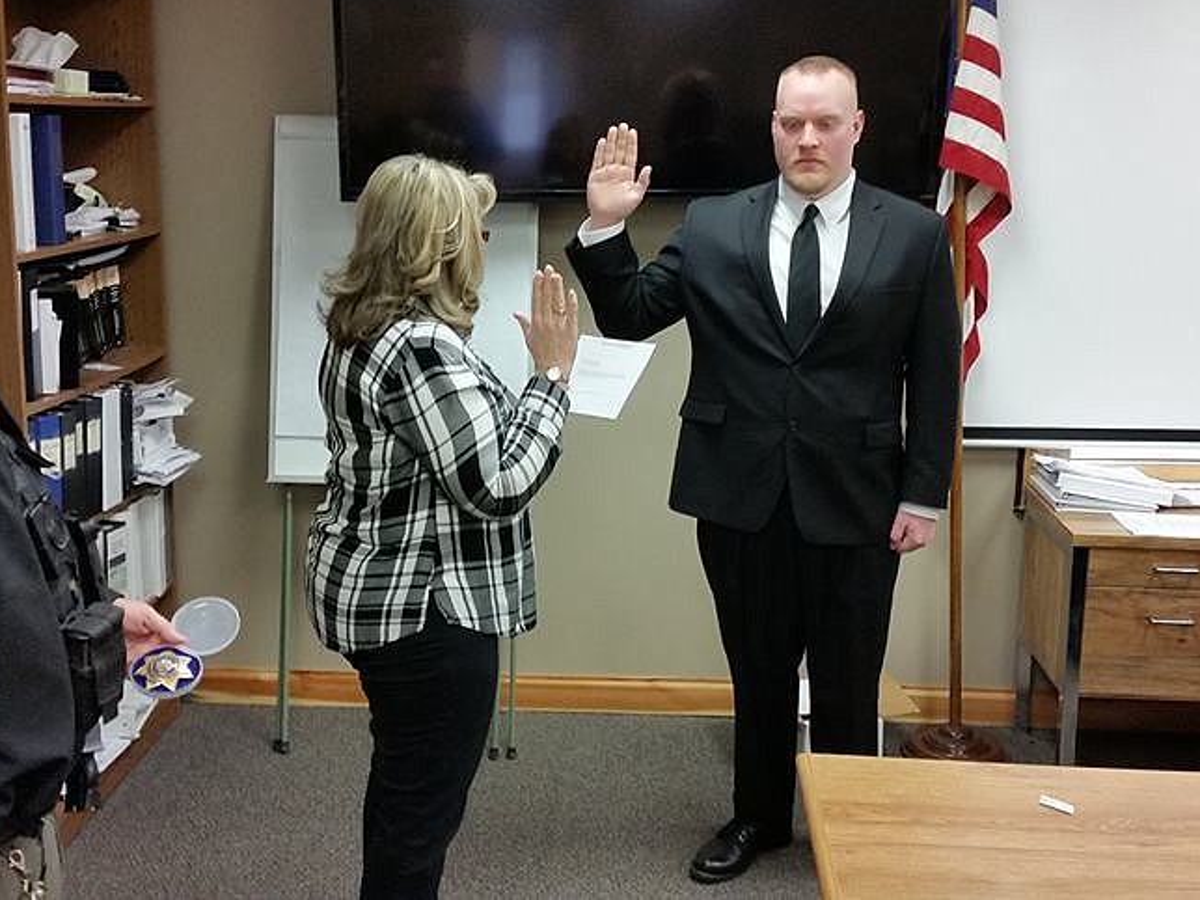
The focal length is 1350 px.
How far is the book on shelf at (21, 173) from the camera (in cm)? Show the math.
Opposite edges: (19, 112), (25, 253)
Actual size ≈ 28.2 cm
Size in pixels = √((25 − 19)² + (253 − 112)²) = 141 px
Depth = focal length × actual size / size in pixels = 1350 × 28.2 / 141 = 270.0 cm
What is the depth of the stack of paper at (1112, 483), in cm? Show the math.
Opposite edges: (1039, 476), (1173, 494)
Actual size ≈ 32.0 cm
Size in pixels = √((1173 − 1039)² + (494 − 476)²) = 135 px
Depth = focal length × actual size / size in pixels = 1350 × 32.0 / 135 = 320.0 cm
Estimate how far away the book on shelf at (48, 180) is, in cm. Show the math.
Opposite edges: (45, 113), (52, 245)
Actual size ≈ 27.6 cm
Size in pixels = √((52 − 45)² + (245 − 113)²) = 132 px
Depth = focal length × actual size / size in pixels = 1350 × 27.6 / 132 = 282.3 cm
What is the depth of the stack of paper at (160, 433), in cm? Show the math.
Opposite edges: (166, 379), (166, 486)
Actual size ≈ 26.6 cm
Size in pixels = 486 − 379 = 107 px
Depth = focal length × actual size / size in pixels = 1350 × 26.6 / 107 = 335.6 cm
